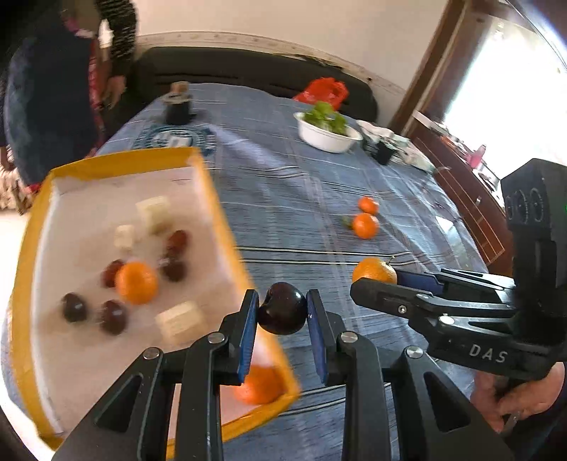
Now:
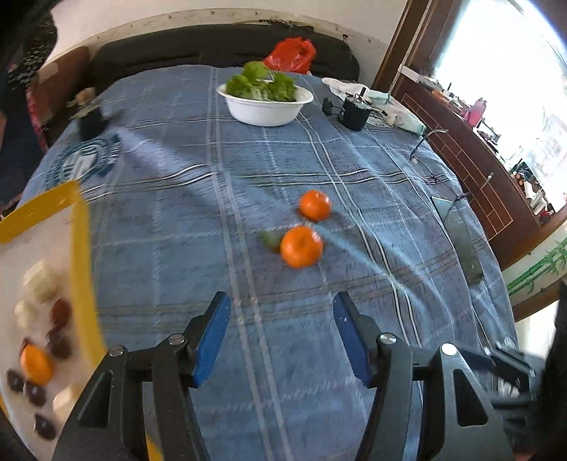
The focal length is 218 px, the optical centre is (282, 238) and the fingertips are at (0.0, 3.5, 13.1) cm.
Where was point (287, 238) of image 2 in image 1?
[359, 218]
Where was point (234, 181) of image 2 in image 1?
[319, 181]
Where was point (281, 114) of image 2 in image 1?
[340, 144]
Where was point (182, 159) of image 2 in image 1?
[279, 160]
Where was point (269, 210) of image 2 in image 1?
[343, 203]
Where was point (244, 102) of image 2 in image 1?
[318, 130]
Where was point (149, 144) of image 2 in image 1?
[247, 143]
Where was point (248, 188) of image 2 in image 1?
[328, 187]
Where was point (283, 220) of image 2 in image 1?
[351, 210]
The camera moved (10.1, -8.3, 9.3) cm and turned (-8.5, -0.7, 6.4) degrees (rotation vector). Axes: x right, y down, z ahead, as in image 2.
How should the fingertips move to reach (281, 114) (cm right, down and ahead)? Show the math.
In image 1: (340, 144)
Lens distortion: too large to triangulate
Depth by eye ≈ 28.6 cm
Right of the camera ≈ -0.2 cm
Down from the camera ≈ -18.4 cm
From the fingertips = (right, down, depth) − fingertips = (-0.2, -18.4, 28.6) − (0.0, 3.5, 13.1) = (-0.2, -21.9, 15.5) cm
Would closing now pinch that exact spot? no
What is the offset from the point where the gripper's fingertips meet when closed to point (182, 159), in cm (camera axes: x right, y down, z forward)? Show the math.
In image 1: (279, 160)
Lens distortion: too large to triangulate
Depth by eye ≈ 22.5 cm
Right of the camera ≈ -11.7 cm
Down from the camera ≈ -9.2 cm
From the fingertips = (right, down, depth) − fingertips = (-11.7, -9.2, 22.5) − (0.0, 3.5, 13.1) = (-11.7, -12.7, 9.4) cm
Would closing now pinch that exact spot? no
